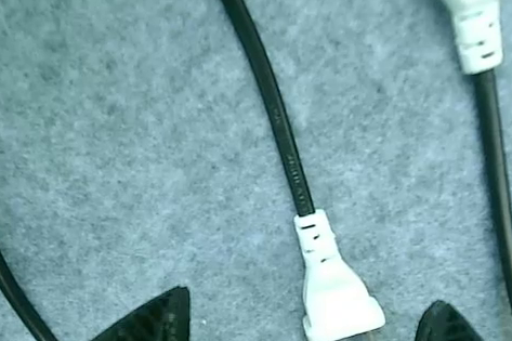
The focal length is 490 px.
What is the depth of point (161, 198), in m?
0.15
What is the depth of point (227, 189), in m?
0.15
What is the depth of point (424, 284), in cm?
15.7
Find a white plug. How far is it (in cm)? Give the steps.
Pixel: (340, 306)
Endpoints: (308, 216), (348, 336)
Size in the image = √((348 - 308)² + (336 - 216)²) = 126 px
Physical size ≈ 3.8 cm
Depth = focal length × physical size / size in the image = 490 × 3.8 / 126 = 14.8 cm
